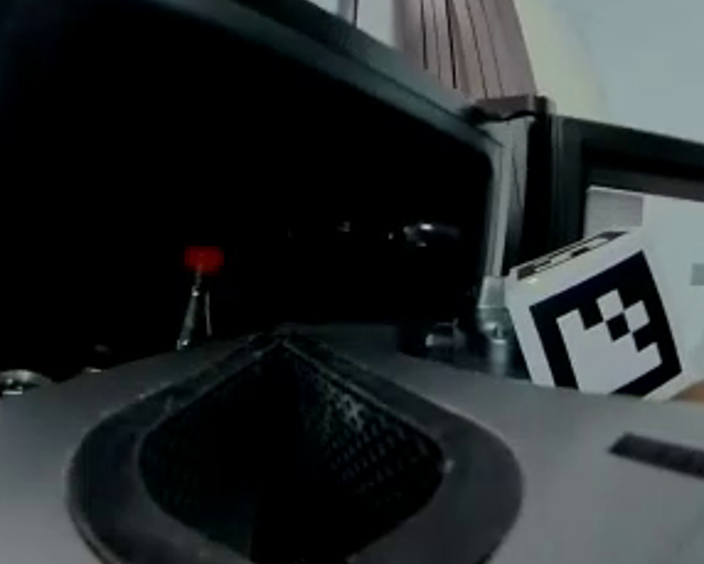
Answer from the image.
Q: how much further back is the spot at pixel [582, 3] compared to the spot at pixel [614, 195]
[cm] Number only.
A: 92.2
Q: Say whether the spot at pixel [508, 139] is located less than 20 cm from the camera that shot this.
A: no
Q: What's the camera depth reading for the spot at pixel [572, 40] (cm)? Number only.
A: 95.4
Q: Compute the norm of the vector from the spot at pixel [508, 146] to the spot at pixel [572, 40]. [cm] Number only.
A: 110.4
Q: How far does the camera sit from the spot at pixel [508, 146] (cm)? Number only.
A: 26.8
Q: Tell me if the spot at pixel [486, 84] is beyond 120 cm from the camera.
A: no
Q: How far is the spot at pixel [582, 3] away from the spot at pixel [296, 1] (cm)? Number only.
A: 178.4
